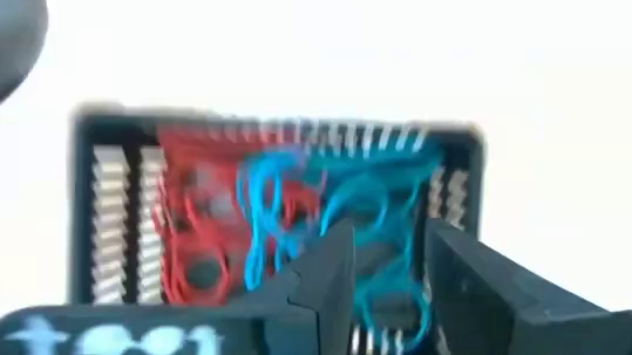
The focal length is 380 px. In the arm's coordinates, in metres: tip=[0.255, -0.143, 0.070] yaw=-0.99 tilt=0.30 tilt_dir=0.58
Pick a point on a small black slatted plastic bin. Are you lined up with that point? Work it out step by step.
Small black slatted plastic bin: at (117, 159)
Spot straight below the gripper: (380, 202)
Offset right in the picture ≈ -0.111 m
Offset up in the picture ≈ 0.022 m
Picture right, in the arm's axes = (cos(yaw), sin(yaw)) = (cos(-0.99), sin(-0.99)) = (0.549, -0.836)
Picture up, in the arm's axes = (-sin(yaw), cos(yaw)) = (0.836, 0.549)
Move = offset right × picture right + offset up × picture up = -0.111 × (0.549, -0.836) + 0.022 × (0.836, 0.549) = (-0.043, 0.105) m
Target = tip + move = (0.255, -0.143) + (-0.043, 0.105) = (0.212, -0.038) m
Length of the move = √((-0.043)² + 0.105²) = 0.113 m
Lined up (within 0.02 m)? 0.113 ≥ 0.02, so no
